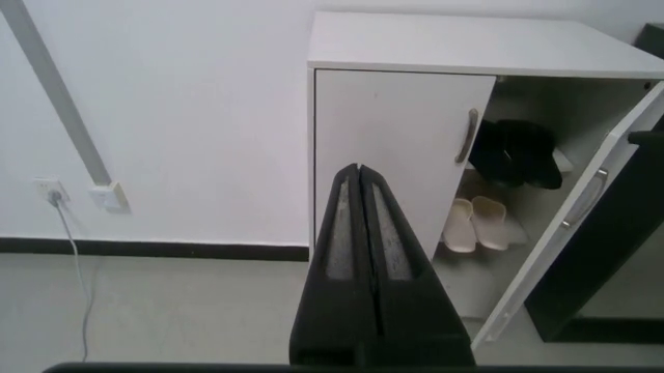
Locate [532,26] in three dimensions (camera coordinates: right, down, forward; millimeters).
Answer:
(339, -277, 568)

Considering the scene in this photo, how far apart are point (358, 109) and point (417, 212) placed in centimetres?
22.1

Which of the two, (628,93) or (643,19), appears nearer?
(628,93)

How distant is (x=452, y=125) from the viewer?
1.520 ft

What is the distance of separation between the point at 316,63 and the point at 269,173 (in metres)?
0.473

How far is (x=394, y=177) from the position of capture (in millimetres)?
518

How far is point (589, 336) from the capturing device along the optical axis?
0.893 m

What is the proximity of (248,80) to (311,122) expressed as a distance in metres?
0.312

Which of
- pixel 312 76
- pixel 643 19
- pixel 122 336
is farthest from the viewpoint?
pixel 122 336

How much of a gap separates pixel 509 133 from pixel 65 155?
3.228 ft

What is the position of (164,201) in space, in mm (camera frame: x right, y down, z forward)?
(-439, 27, 900)

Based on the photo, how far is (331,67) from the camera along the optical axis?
0.403 meters

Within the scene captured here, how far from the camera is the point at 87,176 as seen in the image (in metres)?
0.843

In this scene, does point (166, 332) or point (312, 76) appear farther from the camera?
point (166, 332)

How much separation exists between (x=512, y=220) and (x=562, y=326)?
300 millimetres

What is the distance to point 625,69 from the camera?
0.415 m

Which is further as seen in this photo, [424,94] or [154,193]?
[154,193]

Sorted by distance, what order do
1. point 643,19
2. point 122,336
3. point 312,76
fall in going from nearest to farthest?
point 312,76 → point 643,19 → point 122,336

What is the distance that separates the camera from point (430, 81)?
420 millimetres

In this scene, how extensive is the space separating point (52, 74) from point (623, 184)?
3.701ft

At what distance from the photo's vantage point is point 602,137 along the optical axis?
53.6cm

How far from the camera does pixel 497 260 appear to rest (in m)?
0.850

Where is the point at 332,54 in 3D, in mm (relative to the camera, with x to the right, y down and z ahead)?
(2, -166, 414)
